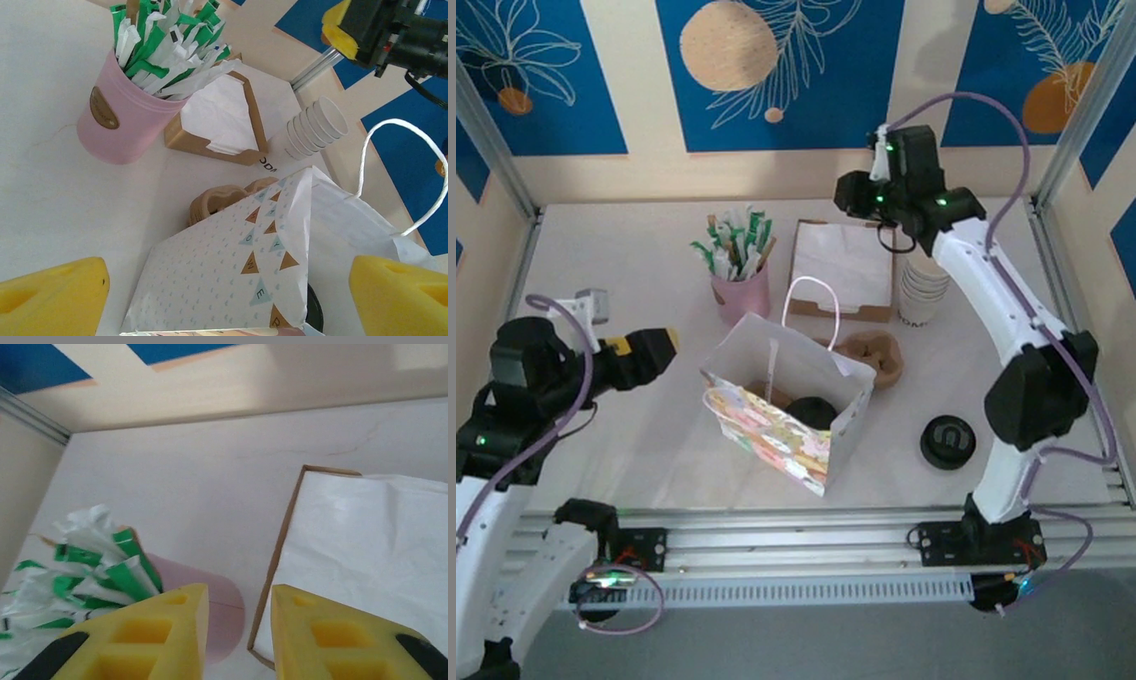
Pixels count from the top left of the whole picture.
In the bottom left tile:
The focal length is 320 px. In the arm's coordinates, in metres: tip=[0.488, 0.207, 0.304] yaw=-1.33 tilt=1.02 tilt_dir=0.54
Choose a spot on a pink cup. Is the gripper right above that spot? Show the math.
Pink cup: pixel (221, 614)
Going straight down, the gripper lands at: (362, 636)
Error right in the picture ≈ -0.132 m
Error up in the picture ≈ 0.021 m
Picture right, in the arm's axes = (cos(yaw), sin(yaw)) = (cos(-1.33), sin(-1.33)) = (0.238, -0.971)
Picture up, in the arm's axes = (-sin(yaw), cos(yaw)) = (0.971, 0.238)
Move = error right · picture right + error up · picture up = -0.132 · (0.238, -0.971) + 0.021 · (0.971, 0.238) = (-0.011, 0.133) m
Target = tip + move = (0.488, 0.207) + (-0.011, 0.133) = (0.477, 0.340) m
Length of the move = √((-0.011)² + 0.133²) = 0.133 m
Lined up (within 0.02 m)? 0.133 ≥ 0.02, so no
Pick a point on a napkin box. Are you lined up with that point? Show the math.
Napkin box: pixel (384, 549)
Going straight down, the gripper lands at: (362, 636)
Error right in the picture ≈ 0.038 m
Error up in the picture ≈ 0.073 m
Picture right, in the arm's axes = (cos(yaw), sin(yaw)) = (cos(-1.33), sin(-1.33)) = (0.238, -0.971)
Picture up, in the arm's axes = (-sin(yaw), cos(yaw)) = (0.971, 0.238)
Move = error right · picture right + error up · picture up = 0.038 · (0.238, -0.971) + 0.073 · (0.971, 0.238) = (0.080, -0.020) m
Target = tip + move = (0.488, 0.207) + (0.080, -0.020) = (0.568, 0.187) m
Length of the move = √(0.080² + (-0.020)²) = 0.082 m
Lined up (within 0.02 m)? 0.082 ≥ 0.02, so no
